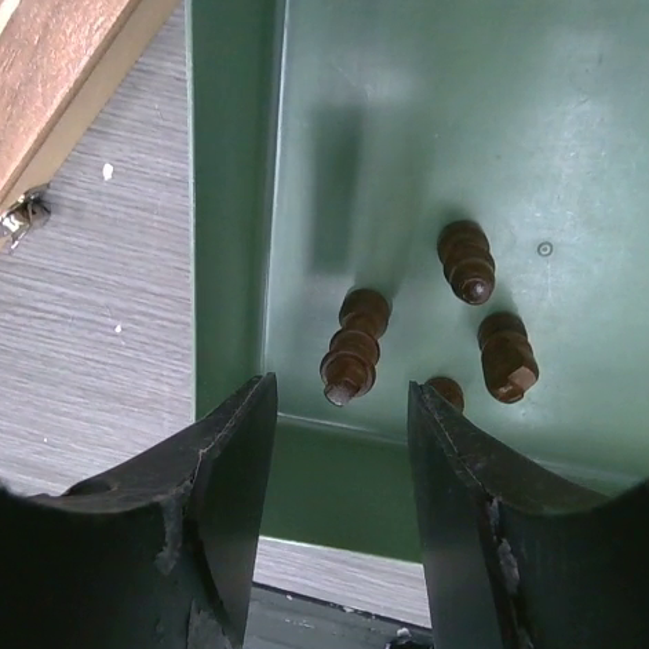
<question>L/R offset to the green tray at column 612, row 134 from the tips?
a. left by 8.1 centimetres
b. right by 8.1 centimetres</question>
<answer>b. right by 8.1 centimetres</answer>
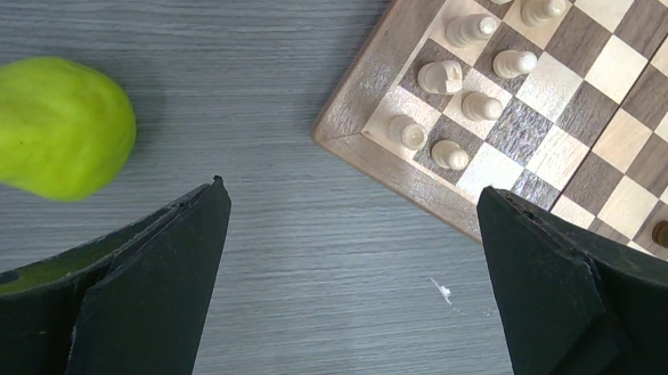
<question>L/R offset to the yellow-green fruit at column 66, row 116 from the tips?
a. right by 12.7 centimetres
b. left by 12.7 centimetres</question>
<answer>b. left by 12.7 centimetres</answer>
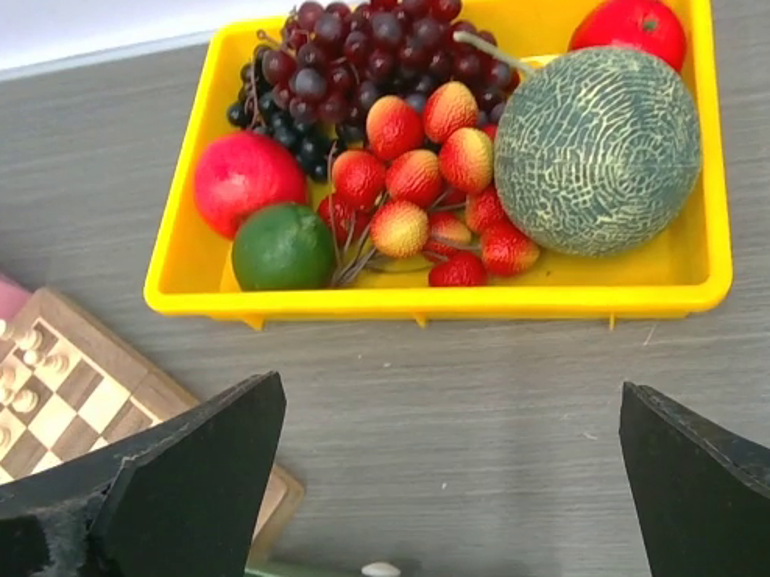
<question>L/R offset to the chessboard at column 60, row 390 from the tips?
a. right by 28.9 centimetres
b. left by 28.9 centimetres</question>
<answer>b. left by 28.9 centimetres</answer>
